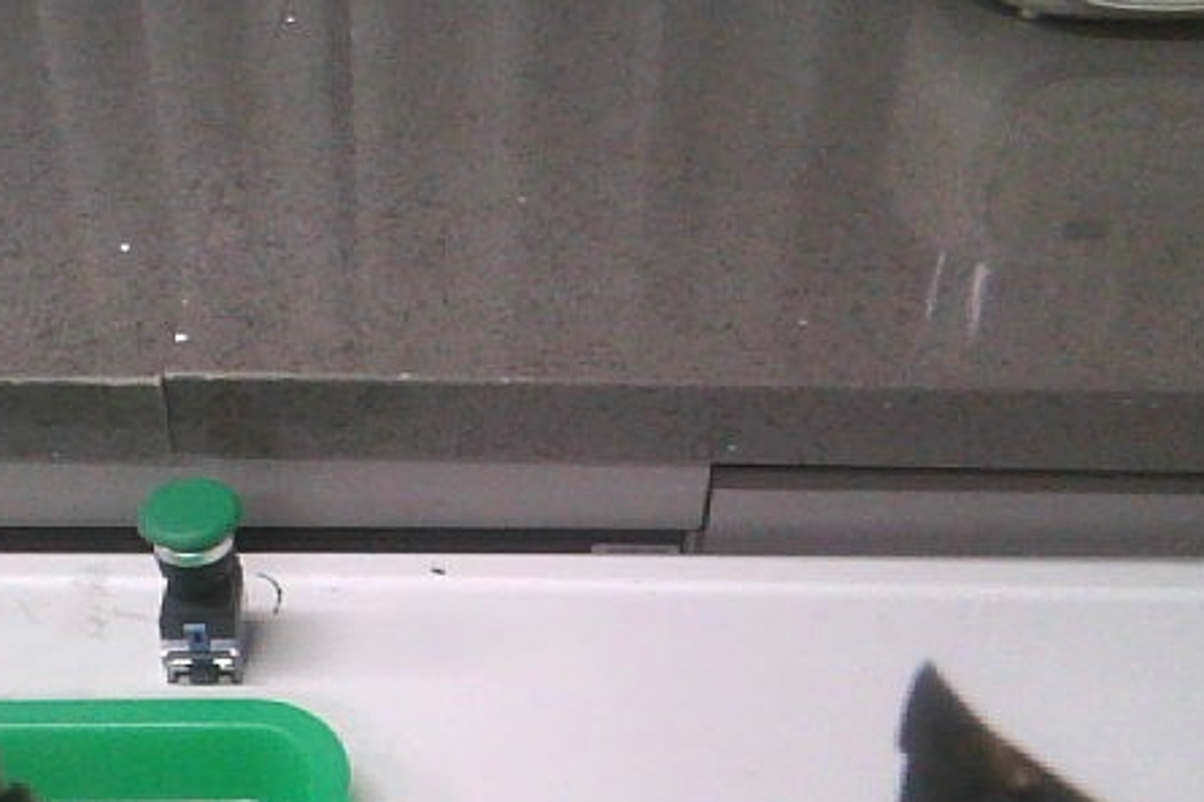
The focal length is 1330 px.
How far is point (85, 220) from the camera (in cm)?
63.5
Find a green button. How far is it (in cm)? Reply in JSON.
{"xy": [190, 514], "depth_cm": 48.9}
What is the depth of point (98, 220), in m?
0.635
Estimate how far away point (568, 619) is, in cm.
55.2
